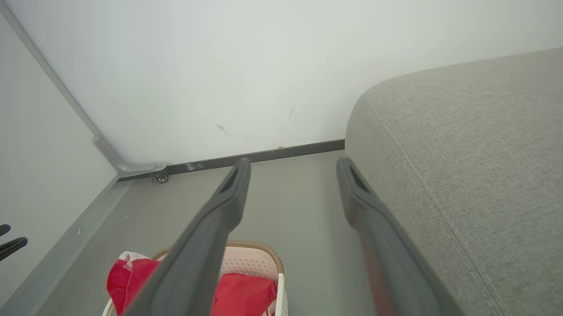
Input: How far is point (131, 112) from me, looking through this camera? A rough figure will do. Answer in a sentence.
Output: It's about 31 inches away.
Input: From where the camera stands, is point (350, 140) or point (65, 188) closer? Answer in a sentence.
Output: I'd say point (350, 140).
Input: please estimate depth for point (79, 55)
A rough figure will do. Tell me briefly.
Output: Roughly 26 inches.
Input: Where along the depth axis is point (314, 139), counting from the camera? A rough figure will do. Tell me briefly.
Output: 32 inches from the camera.
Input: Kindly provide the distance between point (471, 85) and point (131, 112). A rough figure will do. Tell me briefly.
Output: Roughly 38 inches in a straight line.
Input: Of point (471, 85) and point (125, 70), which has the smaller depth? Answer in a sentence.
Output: Point (471, 85) is in front.
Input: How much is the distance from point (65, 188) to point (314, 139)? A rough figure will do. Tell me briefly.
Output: Roughly 34 inches in a straight line.
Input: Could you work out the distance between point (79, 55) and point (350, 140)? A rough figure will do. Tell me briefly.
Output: Looks like 35 inches.
